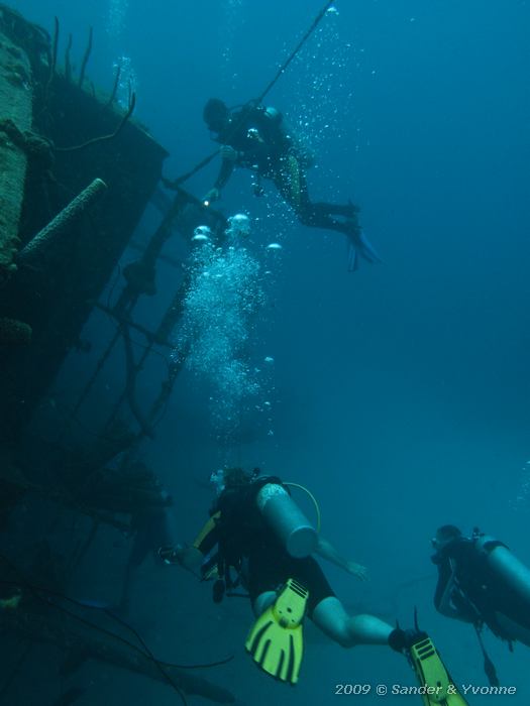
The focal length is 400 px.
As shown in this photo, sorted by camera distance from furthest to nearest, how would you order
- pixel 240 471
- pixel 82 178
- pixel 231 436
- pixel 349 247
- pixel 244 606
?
pixel 231 436
pixel 244 606
pixel 349 247
pixel 82 178
pixel 240 471

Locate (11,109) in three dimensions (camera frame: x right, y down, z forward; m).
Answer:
(-2.00, -1.93, 3.14)

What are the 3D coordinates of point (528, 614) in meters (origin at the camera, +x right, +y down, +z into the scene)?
(3.01, 2.99, 4.54)

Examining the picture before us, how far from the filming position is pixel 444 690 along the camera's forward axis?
270cm

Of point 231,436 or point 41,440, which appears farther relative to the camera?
point 231,436

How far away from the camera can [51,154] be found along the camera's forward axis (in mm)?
2914

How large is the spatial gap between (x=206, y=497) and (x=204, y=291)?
34.9 feet

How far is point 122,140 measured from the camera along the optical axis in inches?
242

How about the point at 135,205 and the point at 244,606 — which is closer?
the point at 135,205

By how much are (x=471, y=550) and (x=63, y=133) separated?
807 cm

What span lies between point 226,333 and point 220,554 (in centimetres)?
1231

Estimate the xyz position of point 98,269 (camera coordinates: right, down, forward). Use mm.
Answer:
(-2468, -1234, 5895)

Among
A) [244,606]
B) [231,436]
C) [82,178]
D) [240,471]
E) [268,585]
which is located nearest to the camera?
[268,585]

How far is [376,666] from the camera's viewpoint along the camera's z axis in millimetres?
14789

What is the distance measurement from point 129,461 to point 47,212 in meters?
6.11

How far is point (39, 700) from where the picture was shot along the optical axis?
6816mm

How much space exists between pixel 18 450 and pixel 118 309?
284 cm

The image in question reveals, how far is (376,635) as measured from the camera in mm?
3014

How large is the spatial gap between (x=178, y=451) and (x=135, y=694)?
17.6 meters

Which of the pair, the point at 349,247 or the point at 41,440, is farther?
the point at 349,247

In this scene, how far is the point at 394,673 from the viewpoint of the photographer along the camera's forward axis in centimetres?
1451

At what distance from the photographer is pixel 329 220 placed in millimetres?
8562

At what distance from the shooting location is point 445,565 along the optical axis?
542 centimetres
